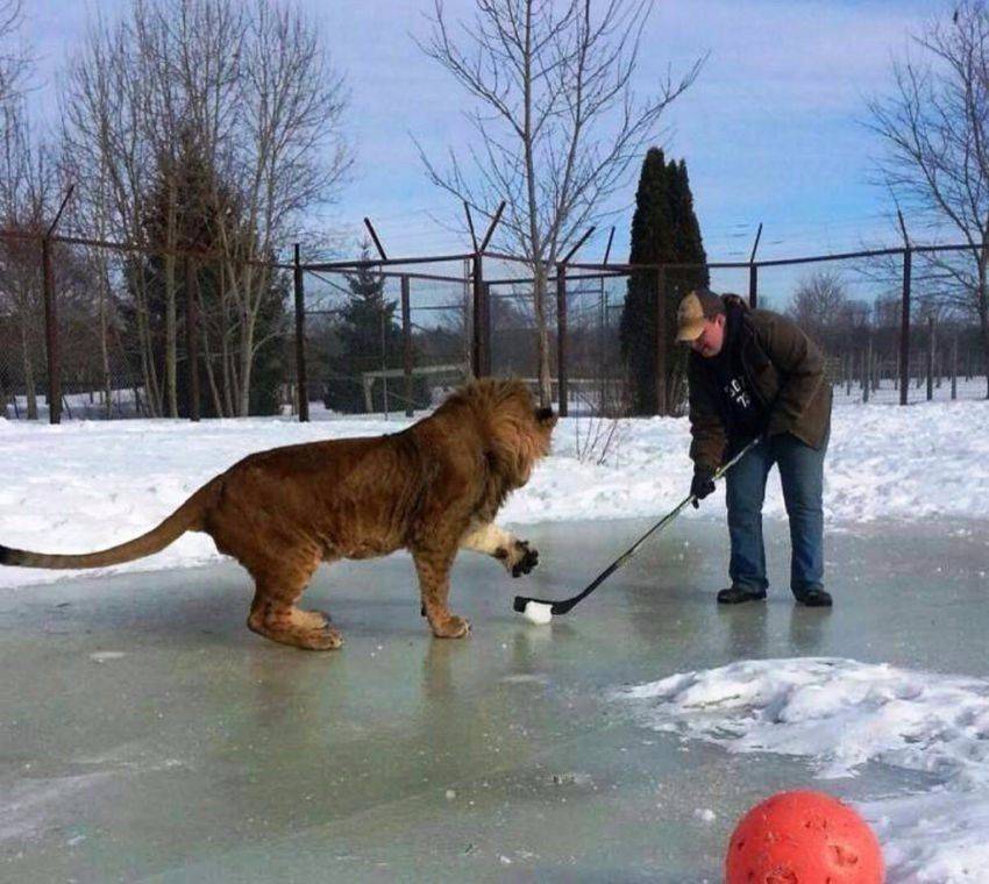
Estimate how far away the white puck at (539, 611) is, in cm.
585.9
